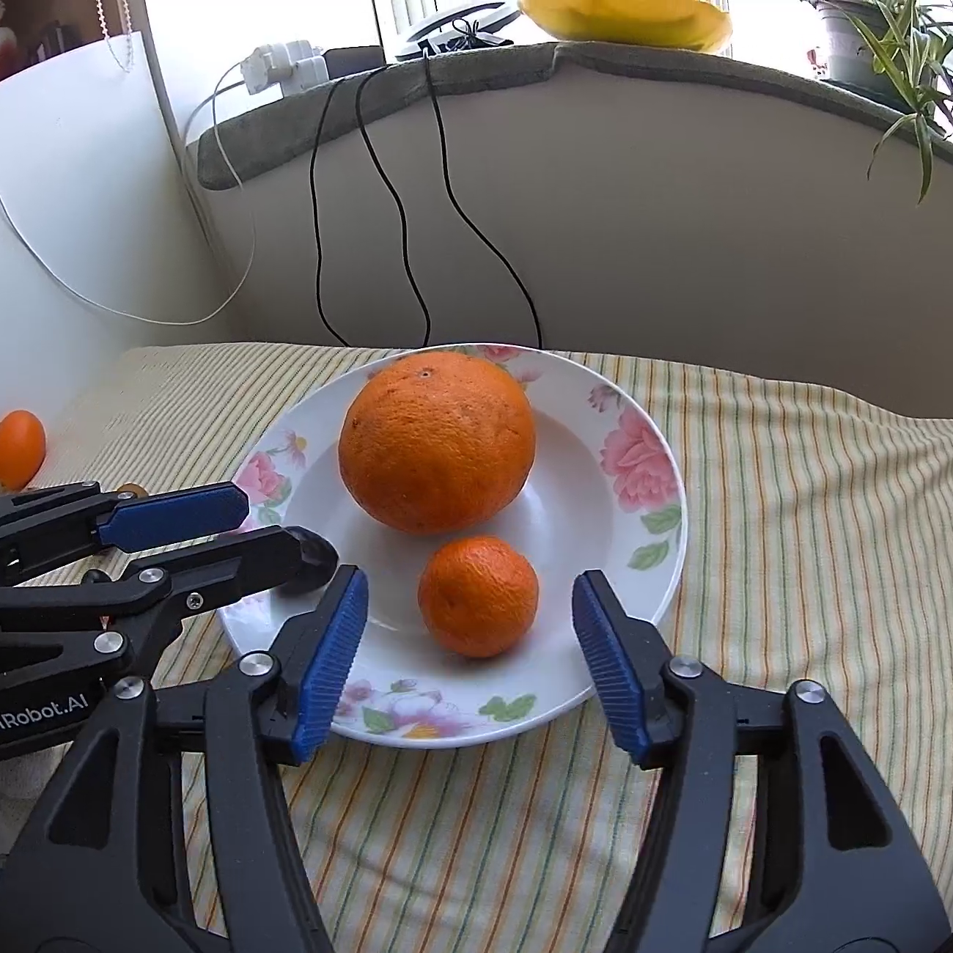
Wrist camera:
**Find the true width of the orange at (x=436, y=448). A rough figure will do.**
around 7cm

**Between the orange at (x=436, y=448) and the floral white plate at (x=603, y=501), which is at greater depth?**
the floral white plate

